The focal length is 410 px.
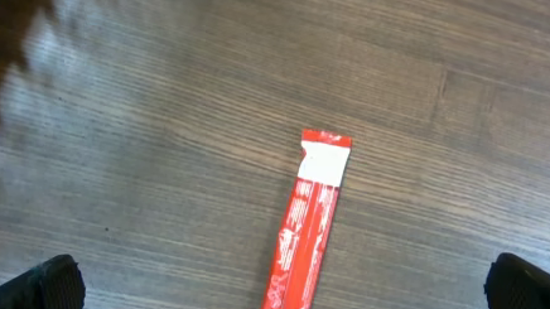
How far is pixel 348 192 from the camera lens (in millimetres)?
263

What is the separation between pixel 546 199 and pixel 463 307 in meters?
0.094

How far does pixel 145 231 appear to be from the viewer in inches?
9.82

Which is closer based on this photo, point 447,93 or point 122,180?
point 122,180

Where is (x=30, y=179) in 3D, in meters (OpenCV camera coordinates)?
(-0.143, 0.015, 0.244)

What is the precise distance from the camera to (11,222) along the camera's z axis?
24.2 cm

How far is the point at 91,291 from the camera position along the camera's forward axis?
24.5 cm

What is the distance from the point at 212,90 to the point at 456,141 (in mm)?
165

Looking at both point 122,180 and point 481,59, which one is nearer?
point 122,180

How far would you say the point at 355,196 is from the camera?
0.263 m

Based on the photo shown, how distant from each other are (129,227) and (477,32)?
263mm

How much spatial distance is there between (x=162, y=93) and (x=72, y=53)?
59mm

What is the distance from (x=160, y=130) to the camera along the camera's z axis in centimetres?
25.2

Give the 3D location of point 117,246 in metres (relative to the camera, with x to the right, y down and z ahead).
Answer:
(-0.093, 0.054, 0.248)

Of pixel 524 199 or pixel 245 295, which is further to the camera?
pixel 524 199

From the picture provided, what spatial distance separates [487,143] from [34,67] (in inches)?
11.56

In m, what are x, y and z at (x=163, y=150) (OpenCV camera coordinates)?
(-0.068, -0.003, 0.252)

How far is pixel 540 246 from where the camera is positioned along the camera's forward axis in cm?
27.5

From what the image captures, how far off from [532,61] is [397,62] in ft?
0.331

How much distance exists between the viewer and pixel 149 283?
24.9 centimetres

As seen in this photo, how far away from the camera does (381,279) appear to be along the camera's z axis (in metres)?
0.263
